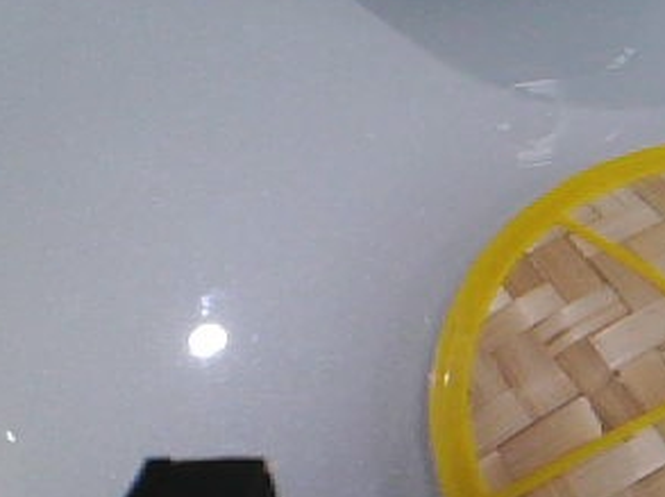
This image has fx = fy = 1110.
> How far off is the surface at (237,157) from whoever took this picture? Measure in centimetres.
Roughly 48.2cm.
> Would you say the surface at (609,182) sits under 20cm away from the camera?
No
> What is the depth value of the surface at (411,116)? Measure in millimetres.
Estimated at 481mm.
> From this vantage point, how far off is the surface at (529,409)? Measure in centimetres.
36.9cm.
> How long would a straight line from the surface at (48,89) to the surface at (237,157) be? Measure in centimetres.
It comes to 9.9cm.
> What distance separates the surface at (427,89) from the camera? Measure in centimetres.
Estimated at 48.9cm.
